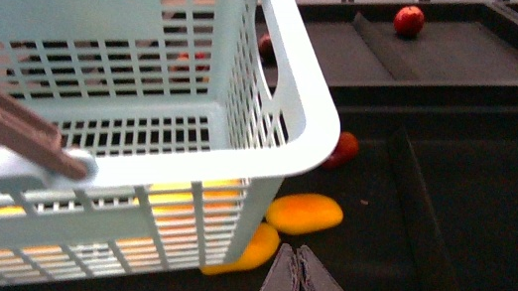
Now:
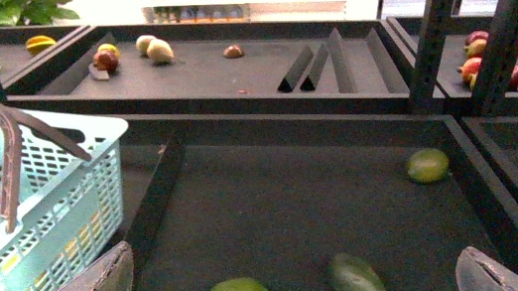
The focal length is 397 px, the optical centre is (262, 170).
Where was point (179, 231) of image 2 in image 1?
hidden
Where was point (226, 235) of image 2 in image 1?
hidden
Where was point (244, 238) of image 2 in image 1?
hidden
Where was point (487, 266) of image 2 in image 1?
on the gripper
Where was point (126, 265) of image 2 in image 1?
on the gripper
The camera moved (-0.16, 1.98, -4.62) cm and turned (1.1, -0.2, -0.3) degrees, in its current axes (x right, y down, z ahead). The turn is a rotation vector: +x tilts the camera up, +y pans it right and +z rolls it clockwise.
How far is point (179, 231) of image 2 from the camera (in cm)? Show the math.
Match in image 1: hidden, so can't triangulate
Depth by eye ≈ 69.7 cm
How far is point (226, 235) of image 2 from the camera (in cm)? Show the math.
Match in image 1: hidden, so can't triangulate
Depth by eye ≈ 68.9 cm
